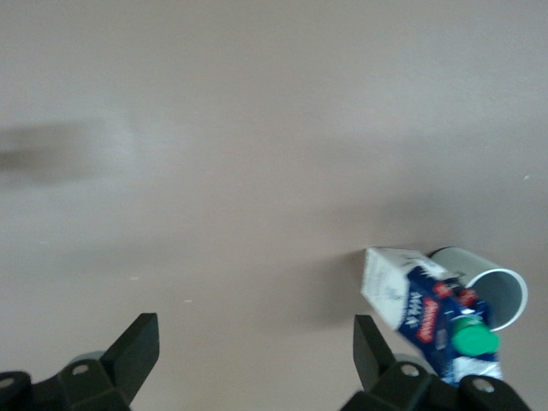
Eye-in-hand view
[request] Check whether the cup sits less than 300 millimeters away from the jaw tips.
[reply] No.
